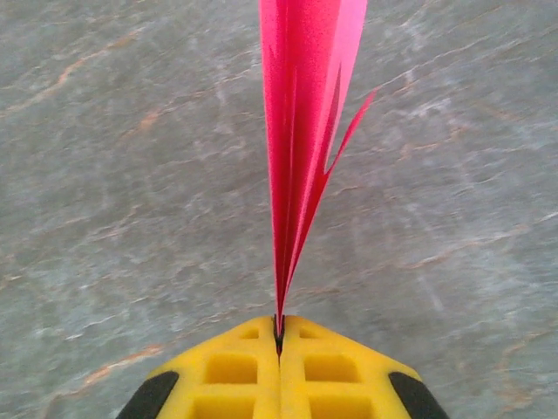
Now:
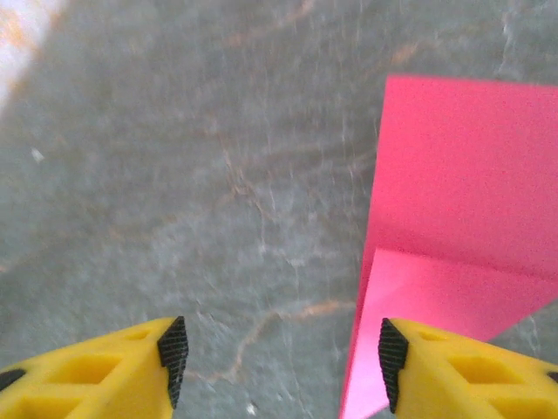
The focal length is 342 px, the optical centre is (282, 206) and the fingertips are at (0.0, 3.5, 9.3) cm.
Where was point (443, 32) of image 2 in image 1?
[177, 99]
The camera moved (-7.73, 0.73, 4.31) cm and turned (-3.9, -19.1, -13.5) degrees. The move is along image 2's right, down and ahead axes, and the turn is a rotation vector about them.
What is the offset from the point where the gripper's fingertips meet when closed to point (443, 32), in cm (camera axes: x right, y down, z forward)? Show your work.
Same point in image 1: (177, 99)
Lens distortion: small
Without the rotation = (177, 99) rotated by (3.9, 19.1, 13.5) degrees = (322, 69)
Shift in x = 322 - 443 = -121 px
Pixels from centre = 322 - 282 = 40 px
Depth = (focal length × move right - pixels from centre × move ahead) / shift = (342 × (-7.73) - 40 × 4.31) / (-121) = (-2643.66 - 172.4) / (-121) = -2816.06 / (-121) = 23.3 cm
Right of the camera ≈ 11.1 cm
Down from the camera ≈ -12.0 cm
Offset = (right, down, depth) - fingertips = (11.1, -12.0, 23.3) - (0.0, 3.5, 9.3) = (11.1, -15.5, 14.0) cm
Would closing now pinch that exact spot? no
